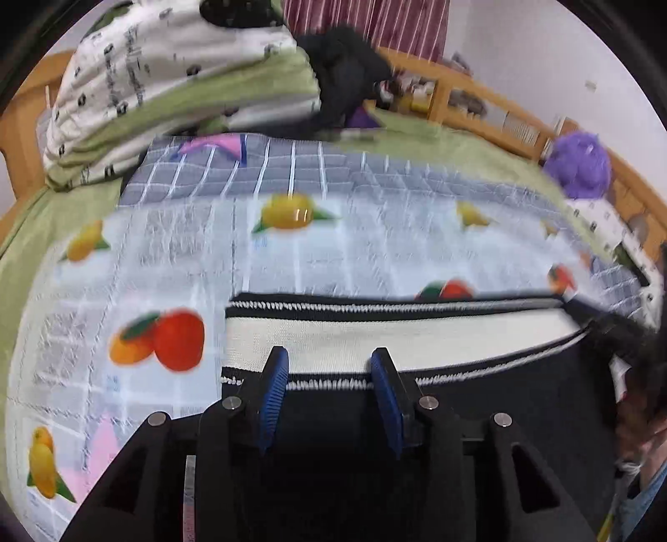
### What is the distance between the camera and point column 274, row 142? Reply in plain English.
35.6 centimetres or so.

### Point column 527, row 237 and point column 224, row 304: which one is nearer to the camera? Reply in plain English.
point column 224, row 304

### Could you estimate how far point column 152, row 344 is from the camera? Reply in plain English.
The camera is 15.0 centimetres from point column 152, row 344.

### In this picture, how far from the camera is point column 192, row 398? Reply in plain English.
Depth: 13.4 centimetres.

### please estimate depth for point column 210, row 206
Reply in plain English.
24.1 centimetres or so.

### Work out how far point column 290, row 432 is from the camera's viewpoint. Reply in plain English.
10.1 centimetres.

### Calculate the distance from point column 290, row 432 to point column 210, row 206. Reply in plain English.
That's roughly 23.3 centimetres.

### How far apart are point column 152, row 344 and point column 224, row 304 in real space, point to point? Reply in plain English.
My estimate is 6.4 centimetres.

